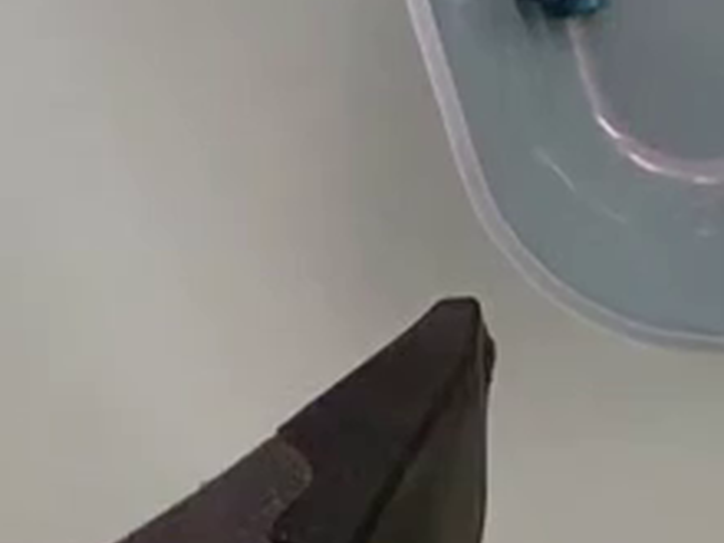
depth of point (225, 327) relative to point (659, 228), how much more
Approximately 0.035m.
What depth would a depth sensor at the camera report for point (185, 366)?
Approximately 0.193m.
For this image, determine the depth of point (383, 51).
Approximately 0.175m.
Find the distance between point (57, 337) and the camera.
Approximately 0.197m.
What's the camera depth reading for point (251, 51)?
Approximately 0.180m.
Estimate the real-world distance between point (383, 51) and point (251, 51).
Approximately 0.022m.
